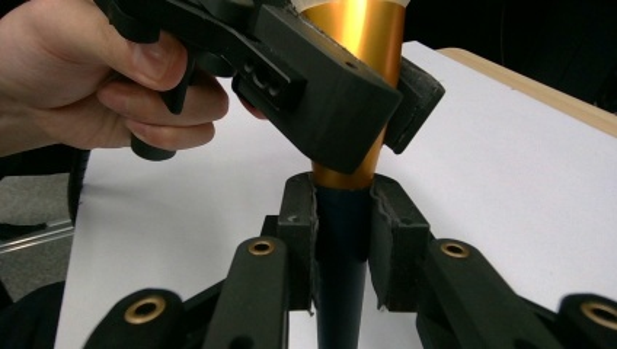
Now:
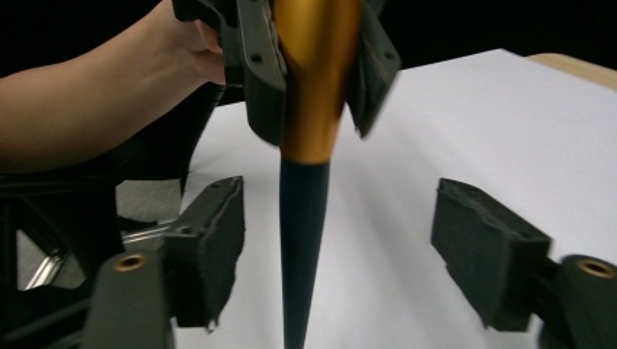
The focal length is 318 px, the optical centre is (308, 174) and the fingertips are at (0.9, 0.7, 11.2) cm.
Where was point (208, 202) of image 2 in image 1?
[117, 335]
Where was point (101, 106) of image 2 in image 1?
out of view
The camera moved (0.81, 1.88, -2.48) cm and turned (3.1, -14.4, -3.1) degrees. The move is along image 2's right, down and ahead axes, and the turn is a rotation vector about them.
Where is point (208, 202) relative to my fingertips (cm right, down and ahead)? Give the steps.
Same point in image 1: (117, 335)
Lens distortion: small
Corrected for the turn = (117, 335) rotated by (-3.1, 14.4, 3.1) degrees = (202, 330)
Disparity in y = 330 - 202 = 128 px
Pixels from centre = 330 - 174 = 156 px
Depth = (focal length * move down - pixels from centre * move ahead) / disparity = (318 * 1.88 - 156 * (-2.48)) / 128 = (597.84 - (-386.88)) / 128 = 984.72 / 128 = 7.7 cm
Right of the camera = (x - centre x) * depth / focal length = (208 - 308) * 7.7 / 318 = -2.4 cm
Down from the camera = (y - centre y) * depth / focal length = (202 - 174) * 7.7 / 318 = 0.7 cm
Offset = (right, down, depth) - fingertips = (-2.4, 0.7, 7.7) - (0.9, 0.7, 11.2) = (-3.3, 0.0, -3.5) cm
Would closing now pinch that exact spot? maybe
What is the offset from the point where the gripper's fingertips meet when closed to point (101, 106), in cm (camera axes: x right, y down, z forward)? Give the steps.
Same point in image 1: out of view, so can't triangulate
Depth ≈ 26.7 cm
Right of the camera ≈ -17.6 cm
Down from the camera ≈ -5.7 cm
Offset = (right, down, depth) - fingertips = (-17.6, -5.7, 26.7) - (0.9, 0.7, 11.2) = (-18.5, -6.4, 15.5) cm
Would closing now pinch that exact spot? no
